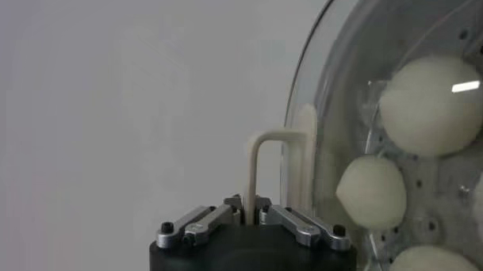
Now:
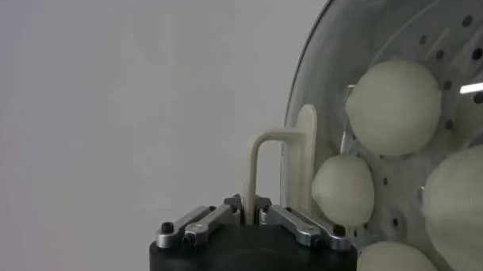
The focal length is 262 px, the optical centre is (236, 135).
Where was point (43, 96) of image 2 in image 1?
[61, 96]
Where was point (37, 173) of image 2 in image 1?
[55, 173]
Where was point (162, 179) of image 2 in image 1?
[178, 180]
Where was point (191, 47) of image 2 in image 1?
[209, 48]
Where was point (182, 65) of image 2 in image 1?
[199, 65]
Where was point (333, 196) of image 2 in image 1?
[362, 198]
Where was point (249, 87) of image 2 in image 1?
[267, 88]
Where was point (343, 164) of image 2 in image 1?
[371, 165]
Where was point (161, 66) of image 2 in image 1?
[178, 66]
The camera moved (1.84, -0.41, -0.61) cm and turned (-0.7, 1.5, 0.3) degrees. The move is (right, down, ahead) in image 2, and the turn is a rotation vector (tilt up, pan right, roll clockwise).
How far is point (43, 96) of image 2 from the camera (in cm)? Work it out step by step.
In image 1: (61, 96)
Lens distortion: small
Corrected for the turn = (61, 96) rotated by (0.7, -1.5, -0.3) degrees = (50, 93)
Disparity in x = 50 − 43 = 7 px, too small to triangulate
Depth by eye ≈ 44.5 cm
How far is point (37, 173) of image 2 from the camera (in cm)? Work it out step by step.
In image 1: (55, 173)
Lens distortion: small
Corrected for the turn = (55, 173) rotated by (0.7, -1.5, -0.3) degrees = (45, 171)
Disparity in x = 45 − 37 = 8 px, too small to triangulate
Depth by eye ≈ 44.7 cm
